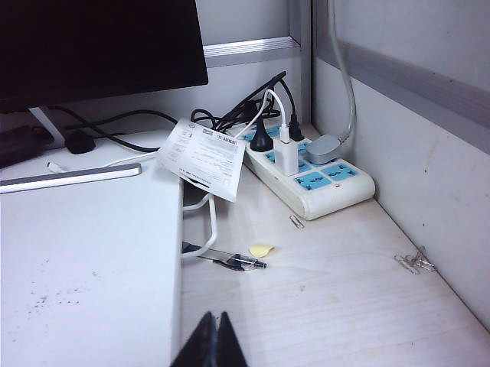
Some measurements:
If a visual-servo error is the power strip located at <306, 172>'s pixel position minus the printed paper tag located at <203, 160>'s, does the x part of that error point right or left? Right.
A pointer held at the power strip located at <306, 172> should indicate the pen located at <230, 261>. Which way in the image does it aim horizontally, right or left? Left.
